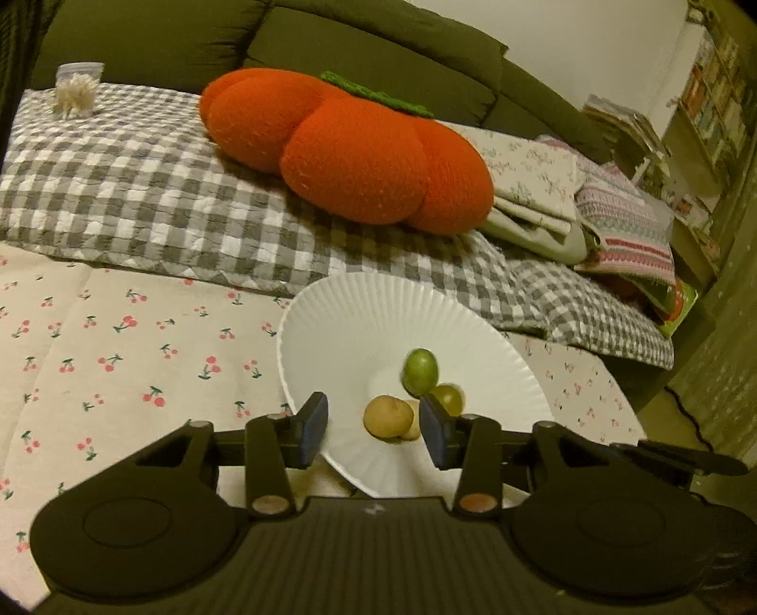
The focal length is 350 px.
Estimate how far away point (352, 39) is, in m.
0.588
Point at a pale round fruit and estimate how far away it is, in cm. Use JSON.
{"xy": [387, 417], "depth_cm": 20.6}
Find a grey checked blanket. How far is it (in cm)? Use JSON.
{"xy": [132, 186], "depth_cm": 22.4}
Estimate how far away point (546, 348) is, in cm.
37.3
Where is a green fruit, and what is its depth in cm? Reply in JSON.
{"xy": [419, 370], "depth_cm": 24.3}
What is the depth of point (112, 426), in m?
0.147
